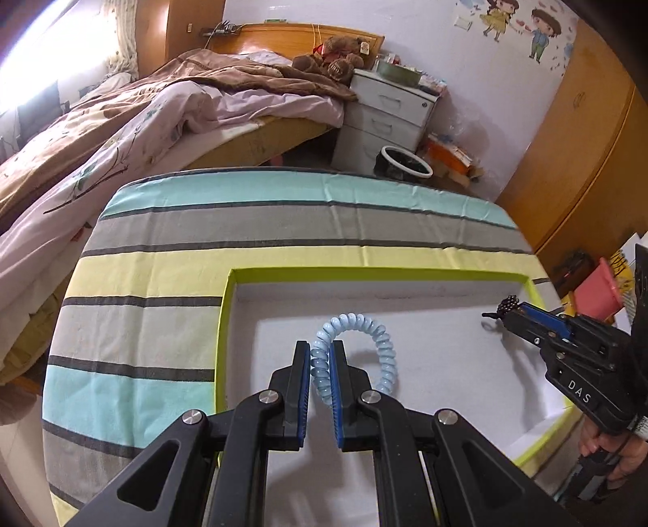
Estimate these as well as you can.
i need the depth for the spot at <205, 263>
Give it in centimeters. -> Approximately 17.4 centimeters
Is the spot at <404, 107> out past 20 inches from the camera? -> Yes
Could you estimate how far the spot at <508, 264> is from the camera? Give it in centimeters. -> Approximately 25.2 centimeters
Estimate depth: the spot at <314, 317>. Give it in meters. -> Approximately 0.164 meters
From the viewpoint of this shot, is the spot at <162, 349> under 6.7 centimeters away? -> No
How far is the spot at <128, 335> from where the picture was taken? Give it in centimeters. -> Approximately 12.6 centimeters
